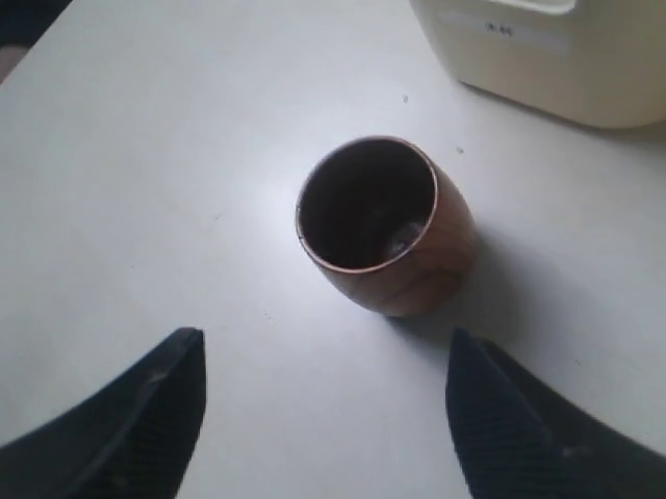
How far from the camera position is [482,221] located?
0.902ft

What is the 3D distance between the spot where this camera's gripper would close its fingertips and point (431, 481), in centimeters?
15.1

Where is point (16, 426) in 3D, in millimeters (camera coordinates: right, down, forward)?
(-224, 142, 367)

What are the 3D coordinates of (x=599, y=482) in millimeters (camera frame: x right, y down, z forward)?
(33, 31, 63)

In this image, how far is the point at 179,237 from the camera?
371 mm

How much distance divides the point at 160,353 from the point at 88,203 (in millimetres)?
377

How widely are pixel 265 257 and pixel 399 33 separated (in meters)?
0.179

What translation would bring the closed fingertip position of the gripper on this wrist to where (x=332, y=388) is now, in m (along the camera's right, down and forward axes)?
(0.001, 0.054, 0.155)

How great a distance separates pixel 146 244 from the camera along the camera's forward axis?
0.383 m

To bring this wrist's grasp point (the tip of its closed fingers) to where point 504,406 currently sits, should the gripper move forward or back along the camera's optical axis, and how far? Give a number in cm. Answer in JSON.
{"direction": "back", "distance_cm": 3.1}

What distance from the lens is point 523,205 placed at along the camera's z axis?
0.881 ft

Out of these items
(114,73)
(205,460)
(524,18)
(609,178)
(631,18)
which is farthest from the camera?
(114,73)

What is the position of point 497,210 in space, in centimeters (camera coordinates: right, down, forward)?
(8.9, -0.9, 27.4)

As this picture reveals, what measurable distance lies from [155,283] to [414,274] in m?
0.221

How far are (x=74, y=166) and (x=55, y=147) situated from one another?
0.046m

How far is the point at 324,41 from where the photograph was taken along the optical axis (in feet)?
1.269

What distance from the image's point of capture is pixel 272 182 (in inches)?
13.90

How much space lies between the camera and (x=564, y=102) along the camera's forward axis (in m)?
0.253

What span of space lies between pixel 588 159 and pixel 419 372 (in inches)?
5.45

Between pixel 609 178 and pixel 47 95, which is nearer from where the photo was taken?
pixel 609 178

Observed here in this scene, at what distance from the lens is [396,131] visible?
32.4 centimetres

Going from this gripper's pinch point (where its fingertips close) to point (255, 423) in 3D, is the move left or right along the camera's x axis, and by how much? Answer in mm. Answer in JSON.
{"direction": "left", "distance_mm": 42}

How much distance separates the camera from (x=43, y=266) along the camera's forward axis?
426 millimetres

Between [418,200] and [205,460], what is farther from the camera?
[205,460]

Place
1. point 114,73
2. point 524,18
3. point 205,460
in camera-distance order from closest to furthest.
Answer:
point 524,18, point 205,460, point 114,73

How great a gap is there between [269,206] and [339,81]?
0.102 meters

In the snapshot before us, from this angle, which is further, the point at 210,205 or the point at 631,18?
the point at 210,205
